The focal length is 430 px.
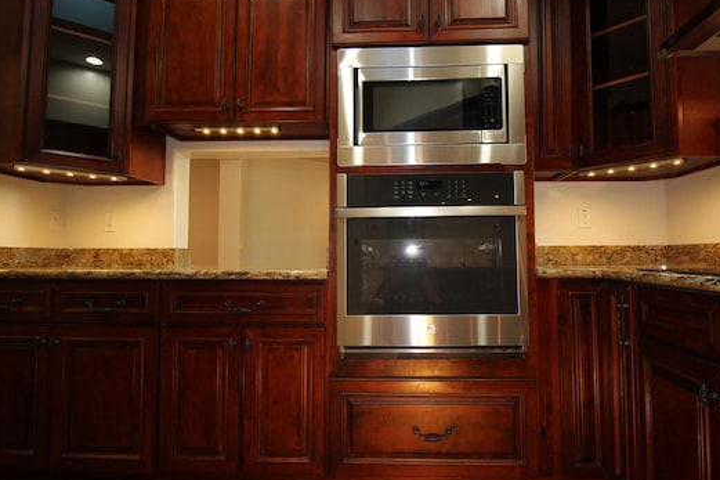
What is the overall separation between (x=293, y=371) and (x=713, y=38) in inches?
73.7

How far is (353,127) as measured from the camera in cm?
180

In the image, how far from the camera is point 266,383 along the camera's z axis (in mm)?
1799

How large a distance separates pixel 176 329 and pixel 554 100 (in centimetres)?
203

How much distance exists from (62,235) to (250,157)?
117 centimetres

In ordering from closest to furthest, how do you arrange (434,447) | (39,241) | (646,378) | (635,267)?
(646,378) → (434,447) → (635,267) → (39,241)

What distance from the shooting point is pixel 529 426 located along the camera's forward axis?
1.68m

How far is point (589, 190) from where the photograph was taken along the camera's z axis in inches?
89.8

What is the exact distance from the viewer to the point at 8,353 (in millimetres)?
1943

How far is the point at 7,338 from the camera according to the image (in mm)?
1946

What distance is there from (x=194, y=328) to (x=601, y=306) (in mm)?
1675

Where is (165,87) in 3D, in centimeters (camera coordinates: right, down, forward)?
(-94, -74, 216)

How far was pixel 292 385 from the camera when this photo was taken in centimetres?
179

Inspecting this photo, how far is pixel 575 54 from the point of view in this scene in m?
2.01

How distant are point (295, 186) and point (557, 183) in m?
3.64

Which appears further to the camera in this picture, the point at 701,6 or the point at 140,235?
the point at 140,235

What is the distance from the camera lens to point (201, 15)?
2.14 metres

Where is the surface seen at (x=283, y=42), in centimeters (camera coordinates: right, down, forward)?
(-36, -95, 209)

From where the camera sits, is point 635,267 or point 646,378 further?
point 635,267

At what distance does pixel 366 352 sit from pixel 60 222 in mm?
2012

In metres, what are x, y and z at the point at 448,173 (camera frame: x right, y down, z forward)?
(0.37, -0.28, 1.76)

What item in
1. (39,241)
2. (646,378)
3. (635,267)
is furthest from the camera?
(39,241)
